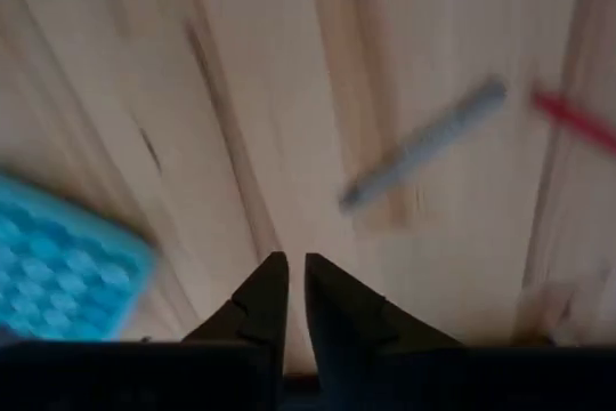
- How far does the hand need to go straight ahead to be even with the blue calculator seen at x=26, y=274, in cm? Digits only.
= 7.9
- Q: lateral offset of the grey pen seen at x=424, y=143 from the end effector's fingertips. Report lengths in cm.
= right: 6.3
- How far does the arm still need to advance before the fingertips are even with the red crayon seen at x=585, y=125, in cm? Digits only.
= 7.1
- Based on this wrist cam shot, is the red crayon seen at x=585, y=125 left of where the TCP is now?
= no
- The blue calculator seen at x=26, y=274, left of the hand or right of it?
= left
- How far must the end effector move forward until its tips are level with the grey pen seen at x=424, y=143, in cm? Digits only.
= 7.8
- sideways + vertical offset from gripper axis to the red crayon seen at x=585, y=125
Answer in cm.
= right: 13.2, up: 3.5
